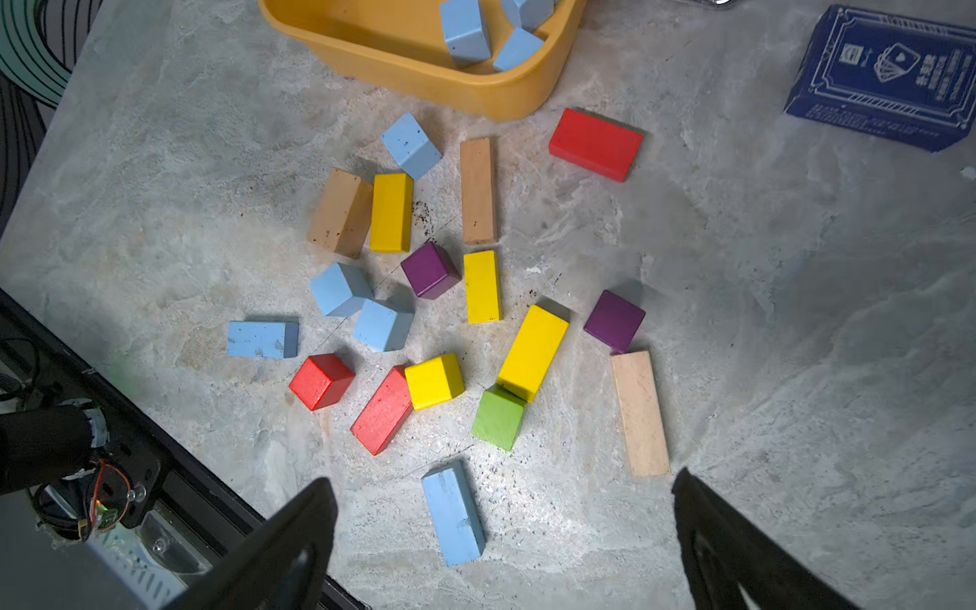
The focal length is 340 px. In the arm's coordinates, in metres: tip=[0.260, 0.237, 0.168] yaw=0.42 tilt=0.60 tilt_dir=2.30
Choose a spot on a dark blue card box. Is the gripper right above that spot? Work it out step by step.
Dark blue card box: pixel (887, 74)
Going straight down, the gripper lands at: (543, 399)
Offset right in the image ≈ 0.211 m
Offset up in the image ≈ 0.190 m
Image right, in the arm's axes = (cos(yaw), sin(yaw)) = (cos(0.42), sin(0.42)) = (0.913, 0.408)
Image up, in the arm's axes = (-sin(yaw), cos(yaw)) = (-0.408, 0.913)
Move = offset right × image right + offset up × image up = 0.211 × (0.913, 0.408) + 0.190 × (-0.408, 0.913) = (0.115, 0.260) m
New position = tip + move = (0.260, 0.237) + (0.115, 0.260) = (0.375, 0.497) m
Length of the move = √(0.115² + 0.260²) = 0.284 m
Lined up (within 0.02 m)? 0.284 ≥ 0.02, so no
